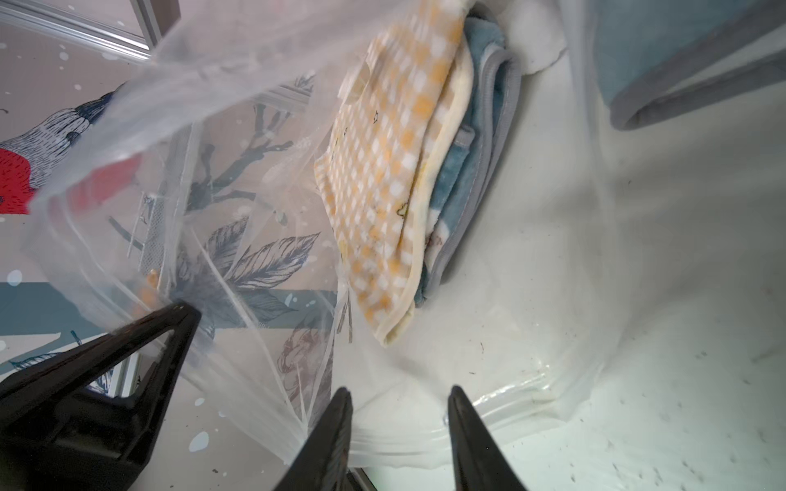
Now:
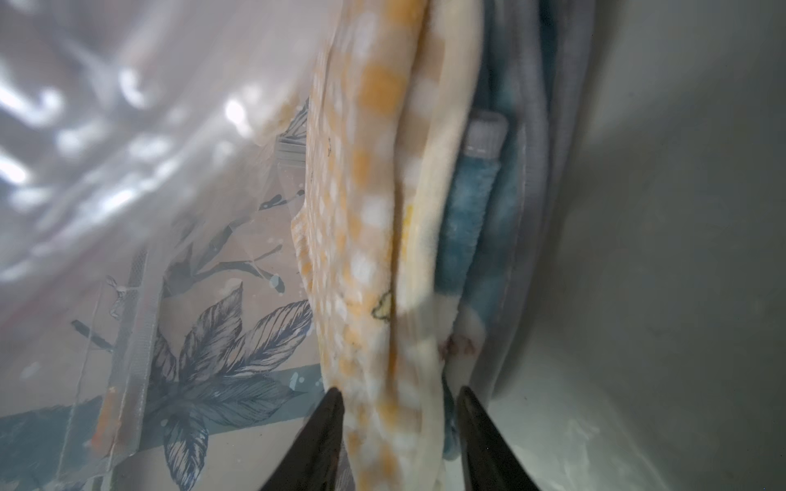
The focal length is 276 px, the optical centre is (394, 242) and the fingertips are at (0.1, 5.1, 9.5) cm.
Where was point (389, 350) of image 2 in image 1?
[400, 233]
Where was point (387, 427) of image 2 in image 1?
[392, 273]
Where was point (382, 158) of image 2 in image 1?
[418, 137]
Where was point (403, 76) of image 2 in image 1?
[433, 103]
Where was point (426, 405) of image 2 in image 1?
[414, 264]
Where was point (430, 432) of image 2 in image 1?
[412, 280]
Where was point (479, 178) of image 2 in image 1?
[459, 156]
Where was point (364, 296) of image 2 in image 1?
[393, 204]
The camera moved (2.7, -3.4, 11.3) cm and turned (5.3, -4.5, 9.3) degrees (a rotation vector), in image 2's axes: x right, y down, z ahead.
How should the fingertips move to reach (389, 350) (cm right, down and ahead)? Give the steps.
Match in image 1: (400, 233)
Lens distortion: small, but non-square pixels can throw off triangulation
Depth by eye: about 11.7 cm
Right of the camera: about -0.2 cm
Down from the camera: about 4.3 cm
From the fingertips = (right, down, depth) - fingertips = (-0.2, 4.3, 11.7) - (0.1, 5.1, 9.5) = (-0.3, -0.8, 2.2) cm
Between the fingers? no
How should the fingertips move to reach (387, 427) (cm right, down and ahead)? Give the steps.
Match in image 1: (392, 273)
Lens distortion: small
With the camera's turn undone = (392, 273) rotated by (-5.3, 4.5, -9.3) degrees = (421, 297)
Disparity in y = 297 - 427 = -130 px
Pixels from centre = 297 - 242 = 55 px
Depth = (focal length * move down - pixels from centre * move ahead) / disparity = (276 * (-3.4) - 55 * 11.3) / (-130) = (-938.4 - 621.5) / (-130) = -1559.9 / (-130) = 12.0 cm
Right of the camera: about -0.3 cm
Down from the camera: about 7.5 cm
From the fingertips = (right, down, depth) - fingertips = (-0.3, 7.5, 12.0) - (0.1, 5.1, 9.5) = (-0.4, 2.4, 2.5) cm
Between the fingers? no
